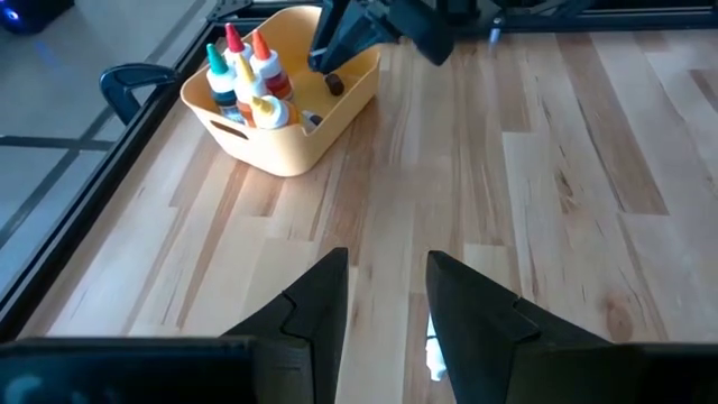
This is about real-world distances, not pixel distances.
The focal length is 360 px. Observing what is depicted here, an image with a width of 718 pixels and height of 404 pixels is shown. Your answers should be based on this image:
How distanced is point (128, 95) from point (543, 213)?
516 millimetres

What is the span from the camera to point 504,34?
507mm

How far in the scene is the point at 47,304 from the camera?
0.315m

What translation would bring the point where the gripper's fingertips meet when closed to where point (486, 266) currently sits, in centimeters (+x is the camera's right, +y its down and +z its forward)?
(9.4, 3.2, 19.1)

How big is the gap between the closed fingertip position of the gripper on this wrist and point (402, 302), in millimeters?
190

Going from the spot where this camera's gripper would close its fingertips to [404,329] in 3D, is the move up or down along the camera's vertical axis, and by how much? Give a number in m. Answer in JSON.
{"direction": "down", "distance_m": 0.076}

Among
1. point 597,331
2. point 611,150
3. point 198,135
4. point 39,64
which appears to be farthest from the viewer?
point 39,64

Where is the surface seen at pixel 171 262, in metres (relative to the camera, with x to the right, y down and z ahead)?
(-0.174, 0.052, 0.330)

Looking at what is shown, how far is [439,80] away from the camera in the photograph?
459mm

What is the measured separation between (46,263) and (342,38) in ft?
1.107

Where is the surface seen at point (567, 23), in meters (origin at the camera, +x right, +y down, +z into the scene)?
(0.279, -0.247, 0.488)

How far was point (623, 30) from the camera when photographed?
1.597ft

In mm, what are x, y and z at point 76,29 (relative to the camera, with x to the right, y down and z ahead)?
(-2060, -1268, 2602)

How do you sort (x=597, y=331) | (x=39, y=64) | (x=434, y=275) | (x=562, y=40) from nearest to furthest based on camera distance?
(x=434, y=275) < (x=597, y=331) < (x=562, y=40) < (x=39, y=64)

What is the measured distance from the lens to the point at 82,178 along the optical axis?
1645mm

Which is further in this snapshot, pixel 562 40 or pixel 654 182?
pixel 562 40

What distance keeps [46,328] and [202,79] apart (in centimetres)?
26.4

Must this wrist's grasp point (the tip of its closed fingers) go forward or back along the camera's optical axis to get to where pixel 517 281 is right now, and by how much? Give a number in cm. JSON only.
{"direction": "forward", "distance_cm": 18.1}

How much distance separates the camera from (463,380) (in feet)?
0.257

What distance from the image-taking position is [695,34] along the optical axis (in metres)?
0.468

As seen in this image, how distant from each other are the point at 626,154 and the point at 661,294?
15.2 centimetres

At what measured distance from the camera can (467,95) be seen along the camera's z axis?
43.5 cm

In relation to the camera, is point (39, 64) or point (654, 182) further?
point (39, 64)

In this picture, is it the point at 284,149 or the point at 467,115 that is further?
the point at 467,115

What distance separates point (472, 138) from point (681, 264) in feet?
0.683

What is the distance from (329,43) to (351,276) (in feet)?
0.746

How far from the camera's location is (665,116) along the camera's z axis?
0.386 m
